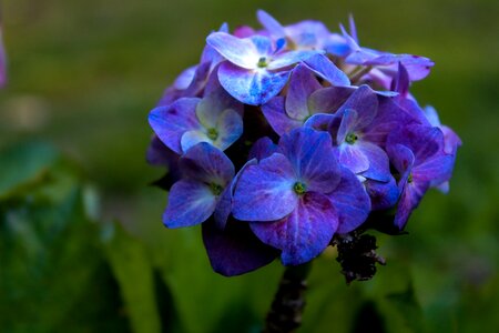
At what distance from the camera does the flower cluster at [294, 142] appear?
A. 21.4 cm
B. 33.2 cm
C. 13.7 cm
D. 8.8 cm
B

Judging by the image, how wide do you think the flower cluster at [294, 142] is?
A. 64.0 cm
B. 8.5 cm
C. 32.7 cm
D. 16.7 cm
B

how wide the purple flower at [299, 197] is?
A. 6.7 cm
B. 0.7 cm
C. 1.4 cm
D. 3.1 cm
D

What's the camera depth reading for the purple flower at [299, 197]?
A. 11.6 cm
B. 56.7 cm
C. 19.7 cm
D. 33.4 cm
D

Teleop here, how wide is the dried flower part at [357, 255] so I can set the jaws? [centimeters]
1.4 cm

